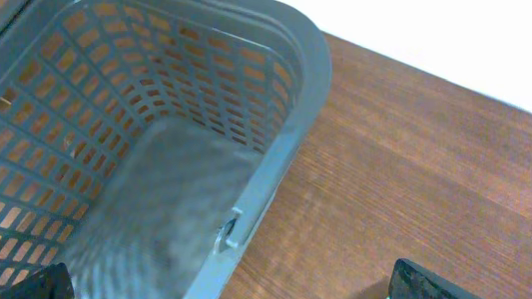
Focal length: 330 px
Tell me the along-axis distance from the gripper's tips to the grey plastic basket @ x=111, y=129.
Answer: roughly 0.384 m
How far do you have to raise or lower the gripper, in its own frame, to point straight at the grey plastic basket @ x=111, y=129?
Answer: down 0.093 m
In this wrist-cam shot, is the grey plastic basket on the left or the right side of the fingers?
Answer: left
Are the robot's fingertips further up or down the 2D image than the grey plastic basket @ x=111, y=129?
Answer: down
